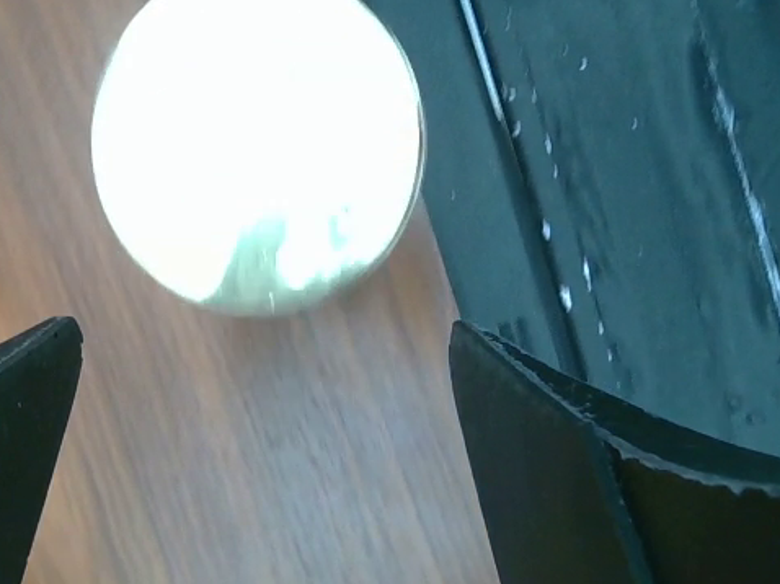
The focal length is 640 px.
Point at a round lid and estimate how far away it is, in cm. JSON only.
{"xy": [257, 136], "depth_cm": 14.6}
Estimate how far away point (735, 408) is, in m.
0.20
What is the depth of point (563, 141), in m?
0.21
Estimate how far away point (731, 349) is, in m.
0.20
